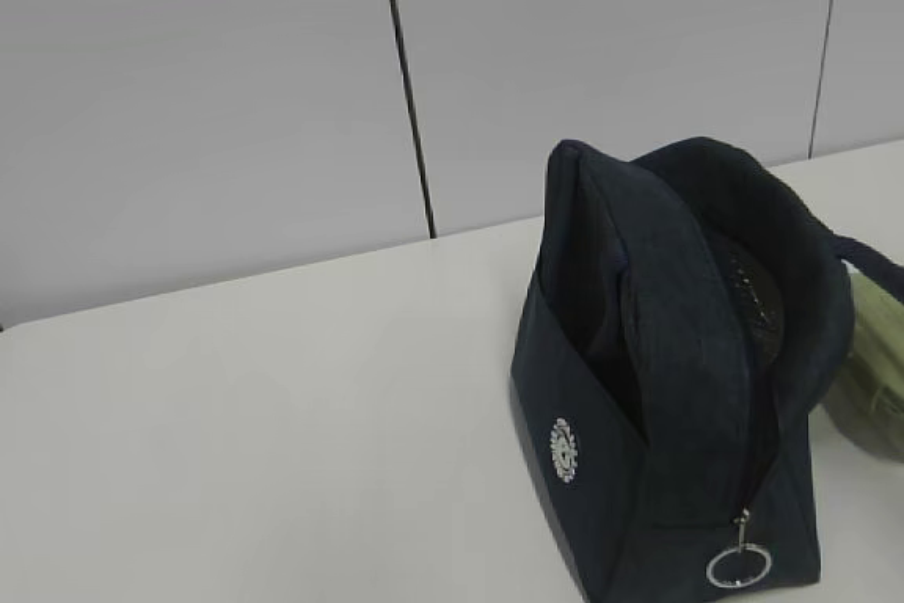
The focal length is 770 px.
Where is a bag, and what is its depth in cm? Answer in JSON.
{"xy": [688, 321], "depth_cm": 28.9}
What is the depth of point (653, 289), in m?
0.29
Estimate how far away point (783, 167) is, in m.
0.65
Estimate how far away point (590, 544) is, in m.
0.35
